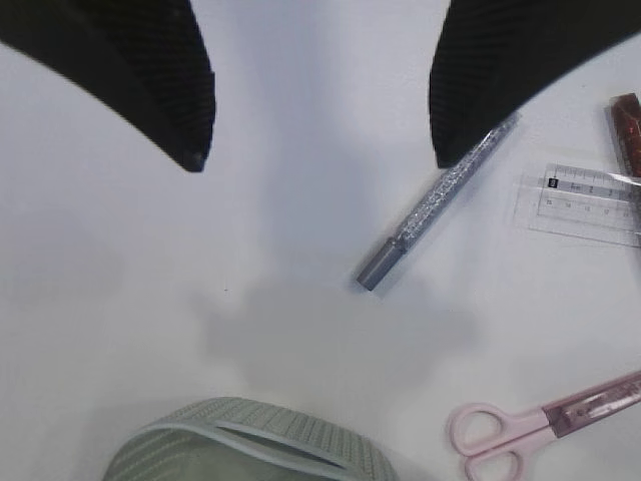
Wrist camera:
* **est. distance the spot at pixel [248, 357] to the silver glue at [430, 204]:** 143 millimeters.
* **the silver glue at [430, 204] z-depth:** 281 millimeters.
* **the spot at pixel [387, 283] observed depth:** 294 millimeters.
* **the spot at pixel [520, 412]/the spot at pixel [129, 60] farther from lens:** The spot at pixel [520, 412].
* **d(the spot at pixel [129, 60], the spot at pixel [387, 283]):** 234 millimeters.
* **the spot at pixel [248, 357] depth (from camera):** 305 millimeters.
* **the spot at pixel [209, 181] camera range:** 306 millimeters.
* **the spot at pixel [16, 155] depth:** 320 millimeters.
